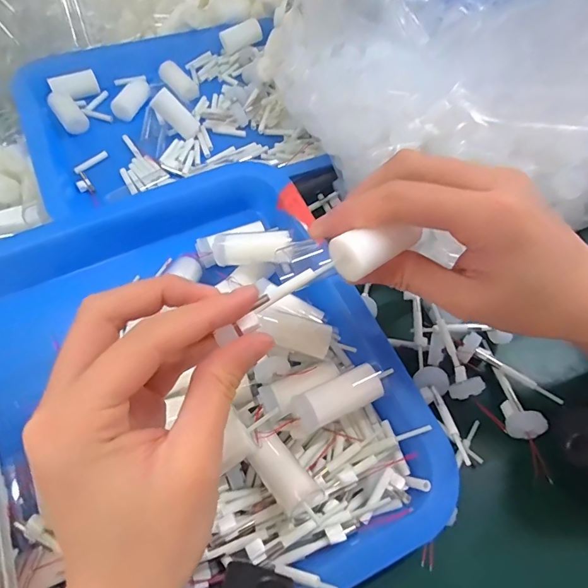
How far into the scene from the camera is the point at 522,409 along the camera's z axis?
0.805 feet

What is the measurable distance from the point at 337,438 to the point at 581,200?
22.1 cm

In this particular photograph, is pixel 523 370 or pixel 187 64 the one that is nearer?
pixel 523 370

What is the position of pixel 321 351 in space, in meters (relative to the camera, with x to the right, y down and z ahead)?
(0.016, 0.033, 0.241)

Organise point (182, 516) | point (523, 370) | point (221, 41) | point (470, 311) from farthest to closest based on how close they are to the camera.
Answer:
point (221, 41) > point (523, 370) > point (470, 311) > point (182, 516)

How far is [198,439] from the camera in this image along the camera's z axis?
0.484ft

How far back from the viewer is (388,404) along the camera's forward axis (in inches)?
9.45

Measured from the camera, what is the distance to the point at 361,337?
251 mm

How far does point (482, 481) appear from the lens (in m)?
0.24

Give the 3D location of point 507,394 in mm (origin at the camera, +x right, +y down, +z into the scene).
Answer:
(131, 62, 255)

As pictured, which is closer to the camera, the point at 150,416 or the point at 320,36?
the point at 150,416

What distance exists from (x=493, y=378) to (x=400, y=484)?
9.6 cm

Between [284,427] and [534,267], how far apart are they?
154 millimetres

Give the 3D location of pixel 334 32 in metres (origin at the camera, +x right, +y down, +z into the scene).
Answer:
(0.036, -0.233, 0.371)

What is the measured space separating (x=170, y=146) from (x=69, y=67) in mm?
136

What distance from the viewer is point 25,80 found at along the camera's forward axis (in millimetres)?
365

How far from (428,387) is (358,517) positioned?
8.5 cm

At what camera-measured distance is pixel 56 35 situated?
16.80 inches

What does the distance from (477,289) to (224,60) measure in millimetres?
379

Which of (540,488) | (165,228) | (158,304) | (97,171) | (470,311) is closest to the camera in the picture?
(158,304)

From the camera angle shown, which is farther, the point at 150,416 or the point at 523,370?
the point at 523,370

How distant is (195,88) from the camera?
0.40 meters

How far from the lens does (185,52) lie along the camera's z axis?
430 millimetres
